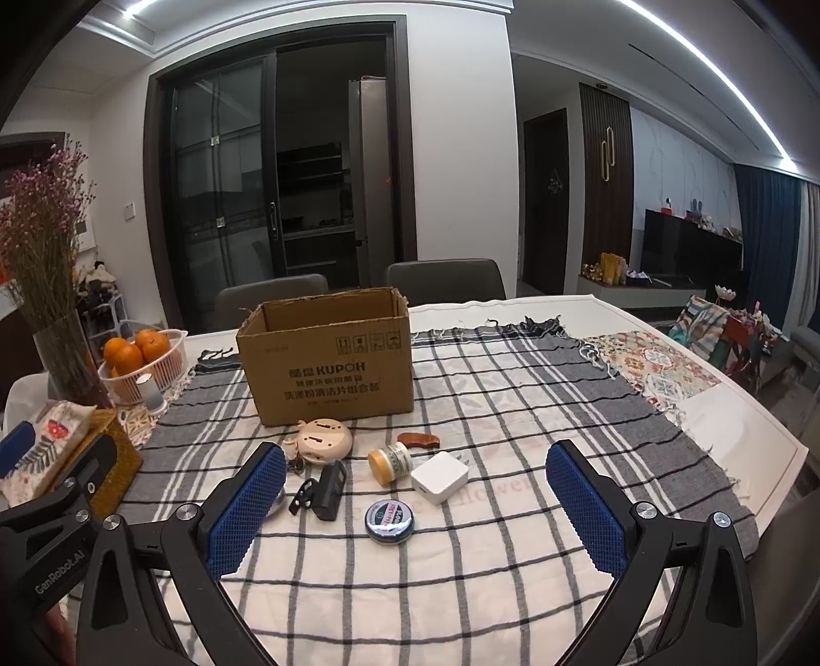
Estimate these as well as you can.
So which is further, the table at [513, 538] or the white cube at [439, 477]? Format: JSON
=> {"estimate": "white cube"}
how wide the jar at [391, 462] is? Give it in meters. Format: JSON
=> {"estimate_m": 0.048}
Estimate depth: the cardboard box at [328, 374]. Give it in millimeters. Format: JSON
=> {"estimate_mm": 404}
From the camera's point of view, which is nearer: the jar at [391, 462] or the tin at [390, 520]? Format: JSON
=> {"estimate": "tin"}
